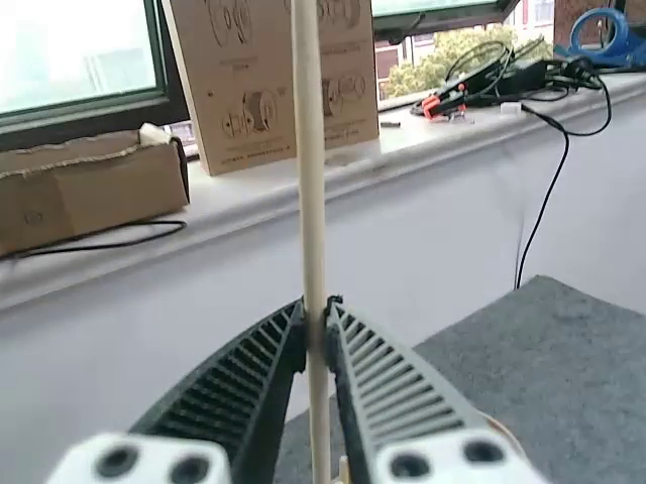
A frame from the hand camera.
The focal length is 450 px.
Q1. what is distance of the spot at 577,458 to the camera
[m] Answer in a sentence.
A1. Measured from the camera, the spot at 577,458 is 0.400 meters away.

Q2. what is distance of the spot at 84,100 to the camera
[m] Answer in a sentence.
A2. Measured from the camera, the spot at 84,100 is 0.617 meters away.

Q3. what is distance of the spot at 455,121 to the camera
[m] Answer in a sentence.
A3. Measured from the camera, the spot at 455,121 is 0.506 meters away.

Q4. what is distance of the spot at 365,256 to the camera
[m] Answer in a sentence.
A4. Measured from the camera, the spot at 365,256 is 0.484 meters away.

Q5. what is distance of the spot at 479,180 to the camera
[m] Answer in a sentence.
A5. Measured from the camera, the spot at 479,180 is 0.542 meters away.

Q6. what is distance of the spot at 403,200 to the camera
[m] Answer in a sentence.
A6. Measured from the camera, the spot at 403,200 is 0.487 meters away.

